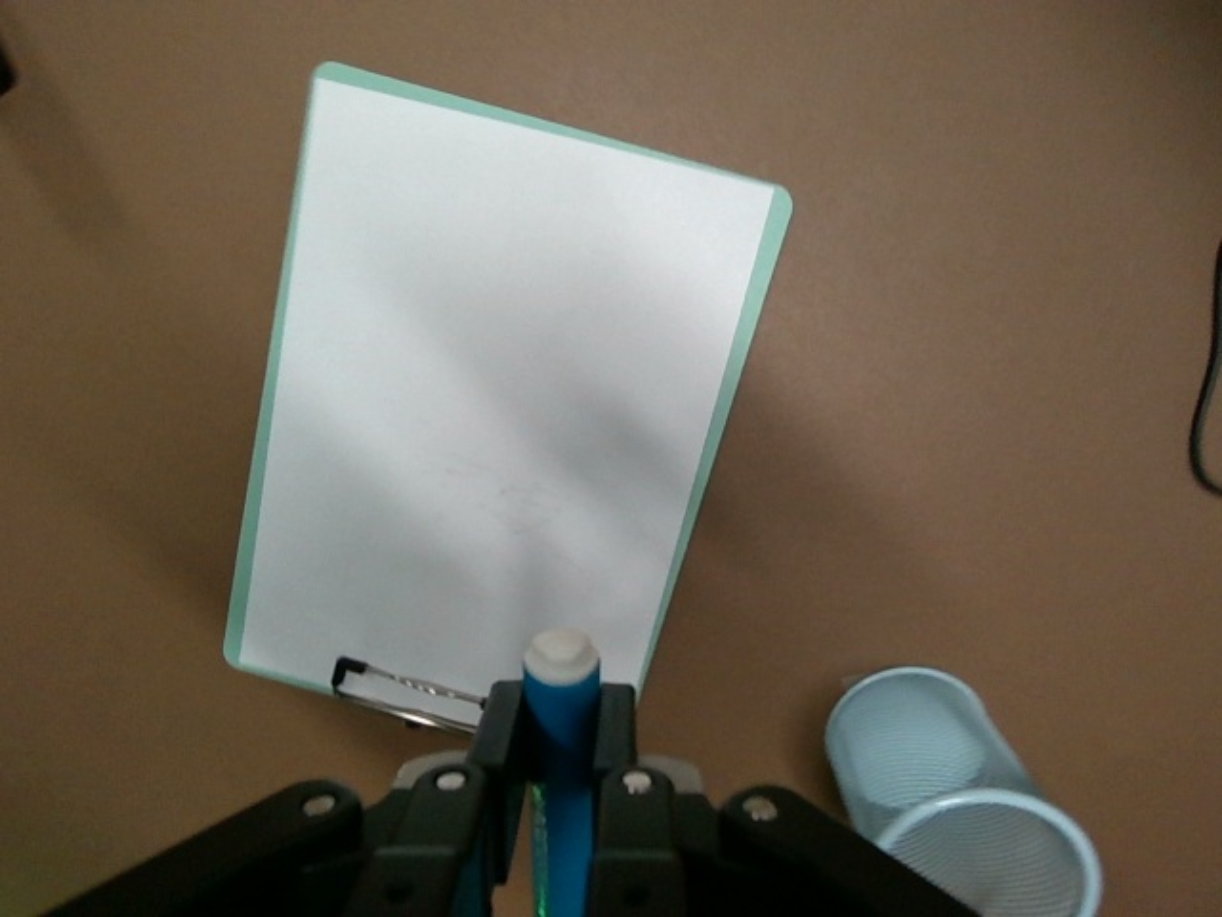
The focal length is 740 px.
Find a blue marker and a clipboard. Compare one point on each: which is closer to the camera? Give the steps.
Blue marker: at (562, 658), depth ≈ 15.3 cm
Clipboard: at (520, 304), depth ≈ 34.4 cm
Depths: 15.3 < 34.4
Closer to the camera: blue marker
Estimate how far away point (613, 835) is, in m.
0.10
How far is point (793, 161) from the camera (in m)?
0.32
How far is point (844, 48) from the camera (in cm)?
31.1
